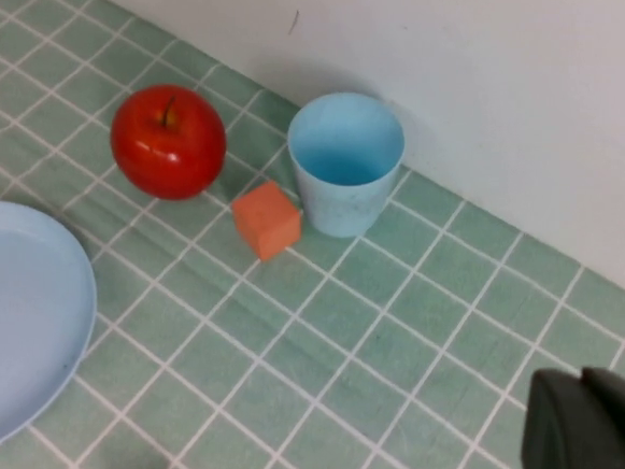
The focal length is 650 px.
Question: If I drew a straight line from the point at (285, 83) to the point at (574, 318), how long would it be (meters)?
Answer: 0.298 m

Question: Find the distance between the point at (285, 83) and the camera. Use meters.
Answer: 0.555 m

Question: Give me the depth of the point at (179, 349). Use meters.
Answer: 0.463 m

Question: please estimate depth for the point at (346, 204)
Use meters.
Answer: 0.454 m

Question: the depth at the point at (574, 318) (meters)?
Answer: 0.483 m

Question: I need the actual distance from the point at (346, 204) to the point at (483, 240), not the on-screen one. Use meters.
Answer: 0.128 m

